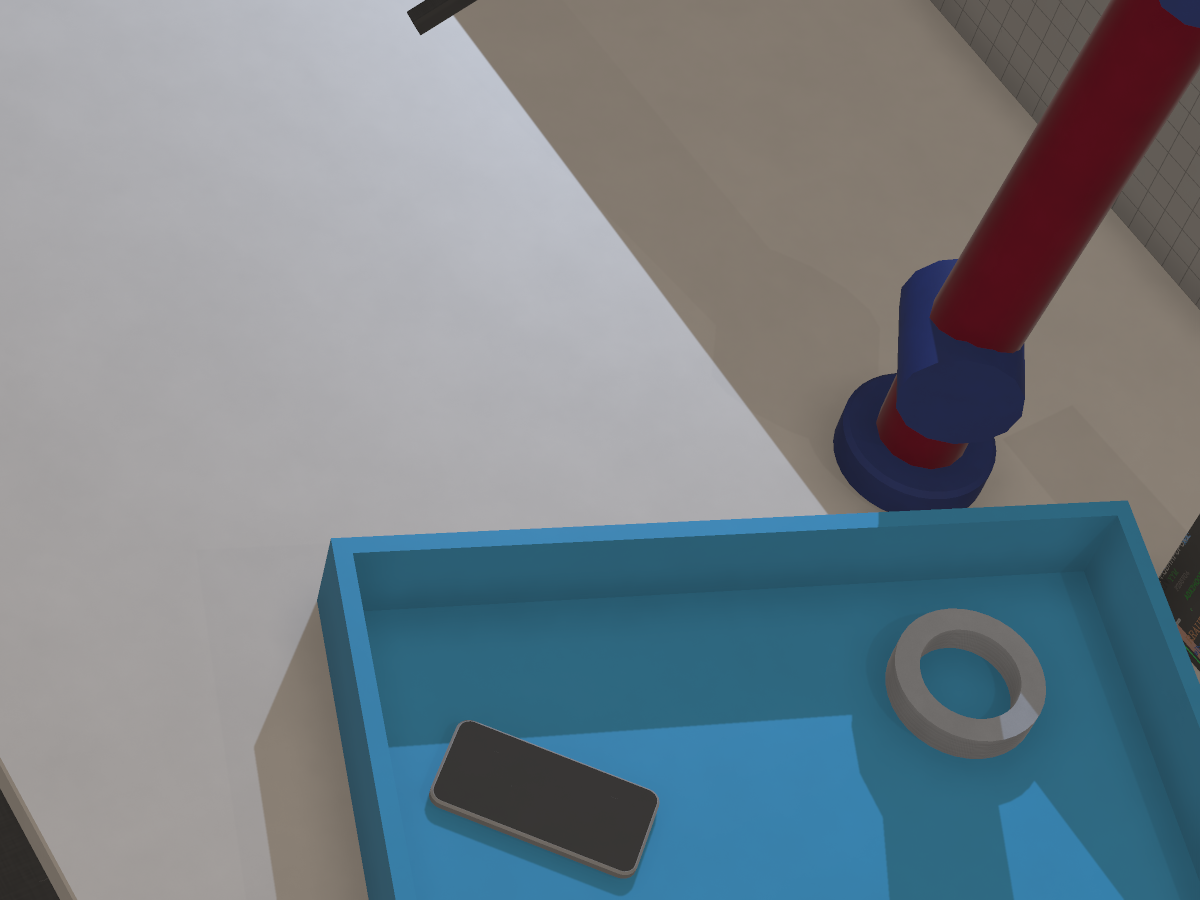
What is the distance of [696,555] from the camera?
1913 millimetres

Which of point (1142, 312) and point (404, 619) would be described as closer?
point (404, 619)

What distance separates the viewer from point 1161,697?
1.934 meters

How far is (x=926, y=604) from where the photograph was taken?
6.534ft

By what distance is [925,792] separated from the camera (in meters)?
1.888

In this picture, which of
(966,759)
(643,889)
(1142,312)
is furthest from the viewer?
(1142,312)

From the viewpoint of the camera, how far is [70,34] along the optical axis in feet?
7.119

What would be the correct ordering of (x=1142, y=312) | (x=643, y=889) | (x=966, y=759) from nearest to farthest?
(x=643, y=889)
(x=966, y=759)
(x=1142, y=312)

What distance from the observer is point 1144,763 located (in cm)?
194.4

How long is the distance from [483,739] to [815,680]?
25.5 centimetres

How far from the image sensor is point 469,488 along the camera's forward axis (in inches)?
77.66

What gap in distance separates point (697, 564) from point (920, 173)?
20.31 inches

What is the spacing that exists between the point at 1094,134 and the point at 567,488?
0.480 meters

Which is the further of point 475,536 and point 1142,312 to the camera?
point 1142,312

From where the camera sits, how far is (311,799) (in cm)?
178.6

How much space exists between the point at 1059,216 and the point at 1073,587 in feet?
1.128

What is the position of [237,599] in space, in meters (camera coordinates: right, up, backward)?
(-0.252, -0.104, -1.871)

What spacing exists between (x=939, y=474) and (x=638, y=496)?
0.230m

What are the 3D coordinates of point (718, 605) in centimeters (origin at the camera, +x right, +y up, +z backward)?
(8.6, -11.3, -195.1)

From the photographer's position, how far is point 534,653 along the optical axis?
189.1 cm

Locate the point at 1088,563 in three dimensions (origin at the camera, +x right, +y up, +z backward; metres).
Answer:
(0.369, -0.086, -2.035)

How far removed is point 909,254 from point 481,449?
437 millimetres
